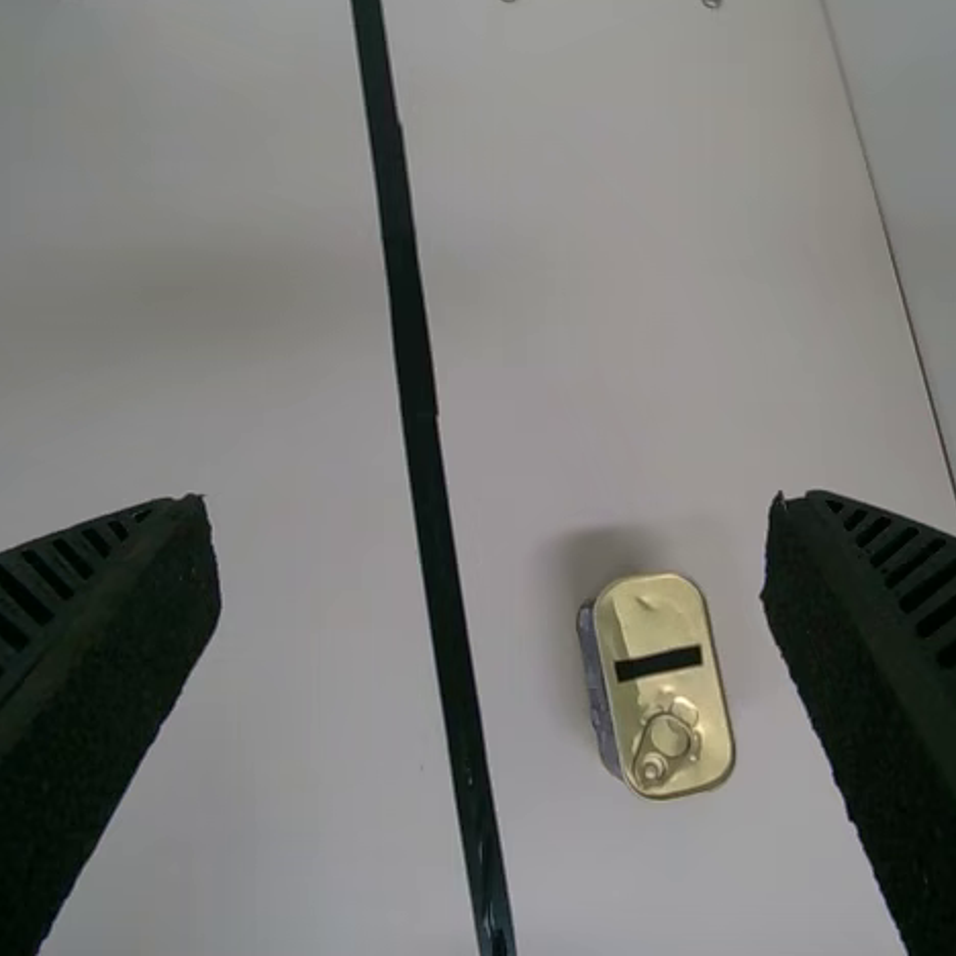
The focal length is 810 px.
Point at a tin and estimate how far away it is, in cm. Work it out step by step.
Position in the image: (666, 691)
Endpoints: (632, 577), (676, 798)
Size in pixels = sqrt((676 - 632)^2 + (798 - 577)^2) = 225 px
Real size ≈ 10.0 cm
Depth = focal length * real size / size in pixels = 810 * 10.0 / 225 = 36.0 cm
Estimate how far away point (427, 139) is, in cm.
46.6
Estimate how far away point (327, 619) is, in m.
0.391
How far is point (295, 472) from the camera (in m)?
0.405
